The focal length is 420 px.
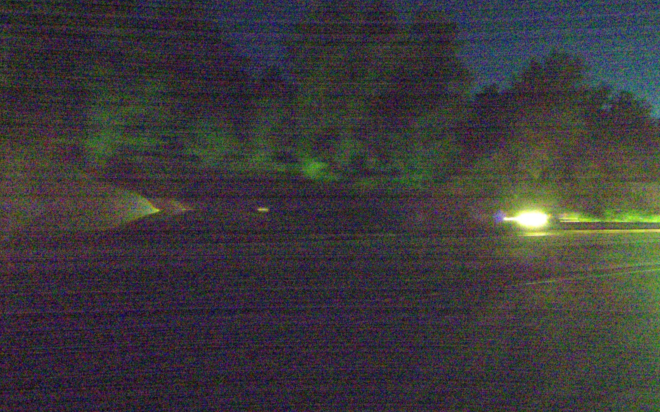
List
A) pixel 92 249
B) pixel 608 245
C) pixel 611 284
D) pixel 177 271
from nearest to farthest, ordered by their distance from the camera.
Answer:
pixel 92 249 → pixel 177 271 → pixel 611 284 → pixel 608 245

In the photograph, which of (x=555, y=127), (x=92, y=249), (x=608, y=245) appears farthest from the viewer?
(x=555, y=127)

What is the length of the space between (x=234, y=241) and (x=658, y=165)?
65851mm

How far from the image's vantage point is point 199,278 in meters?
6.79

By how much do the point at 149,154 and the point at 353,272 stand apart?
23.2 m

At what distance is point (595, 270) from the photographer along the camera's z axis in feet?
35.6

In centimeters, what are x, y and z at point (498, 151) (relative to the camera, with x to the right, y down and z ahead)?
(1523, -472, 3692)

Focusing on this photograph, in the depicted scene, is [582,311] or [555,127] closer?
[582,311]

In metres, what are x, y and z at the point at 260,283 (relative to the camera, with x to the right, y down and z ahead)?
(-1.15, 1.24, 7.03)

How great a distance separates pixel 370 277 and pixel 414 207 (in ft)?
8.15

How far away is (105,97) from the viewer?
22518 mm

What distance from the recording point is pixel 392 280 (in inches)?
330

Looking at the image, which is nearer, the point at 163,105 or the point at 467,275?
the point at 467,275

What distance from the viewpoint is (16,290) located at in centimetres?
565

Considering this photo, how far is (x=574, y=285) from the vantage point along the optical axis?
860 cm

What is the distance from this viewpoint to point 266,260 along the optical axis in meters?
7.49

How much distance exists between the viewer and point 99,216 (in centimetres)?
668

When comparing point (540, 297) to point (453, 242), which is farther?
point (453, 242)

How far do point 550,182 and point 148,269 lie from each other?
133 ft

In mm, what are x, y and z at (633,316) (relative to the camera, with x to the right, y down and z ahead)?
(4560, 1596, 5980)

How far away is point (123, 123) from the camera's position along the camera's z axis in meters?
23.3

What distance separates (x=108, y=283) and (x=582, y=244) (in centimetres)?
1189

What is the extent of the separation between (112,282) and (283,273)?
8.45 ft
